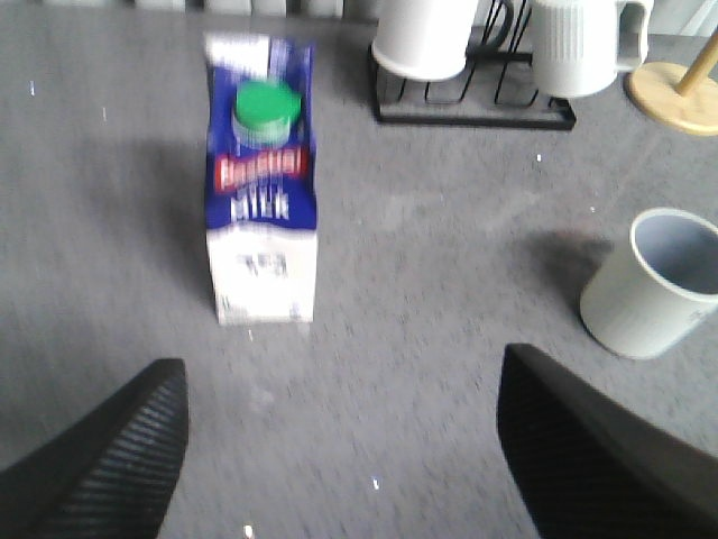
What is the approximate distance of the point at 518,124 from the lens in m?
0.623

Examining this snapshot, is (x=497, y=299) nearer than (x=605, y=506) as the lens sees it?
No

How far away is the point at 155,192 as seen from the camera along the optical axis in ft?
1.663

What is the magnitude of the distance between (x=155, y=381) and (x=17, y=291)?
0.402 metres

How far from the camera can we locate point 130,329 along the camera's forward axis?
1.381 ft

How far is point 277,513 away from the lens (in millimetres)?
358

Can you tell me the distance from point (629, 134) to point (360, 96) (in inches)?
12.33

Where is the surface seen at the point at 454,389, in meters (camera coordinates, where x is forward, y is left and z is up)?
(0.423, -0.073, -0.111)

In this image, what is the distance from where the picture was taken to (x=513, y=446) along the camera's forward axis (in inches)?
4.16

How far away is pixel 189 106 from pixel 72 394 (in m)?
0.320

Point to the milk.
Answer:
(260, 201)

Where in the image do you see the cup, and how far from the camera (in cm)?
(656,288), 38.9 cm

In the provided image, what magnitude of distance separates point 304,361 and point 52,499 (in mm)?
361

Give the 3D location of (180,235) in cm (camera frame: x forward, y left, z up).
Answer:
(48.1, 15.6, 0.8)

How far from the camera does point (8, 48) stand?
1.981 feet

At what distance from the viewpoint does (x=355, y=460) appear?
382 millimetres

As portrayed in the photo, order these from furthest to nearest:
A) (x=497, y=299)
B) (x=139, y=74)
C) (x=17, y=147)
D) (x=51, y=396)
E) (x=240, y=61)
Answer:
(x=139, y=74)
(x=17, y=147)
(x=497, y=299)
(x=51, y=396)
(x=240, y=61)

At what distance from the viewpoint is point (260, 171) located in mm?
319

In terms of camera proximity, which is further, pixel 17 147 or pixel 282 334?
pixel 17 147
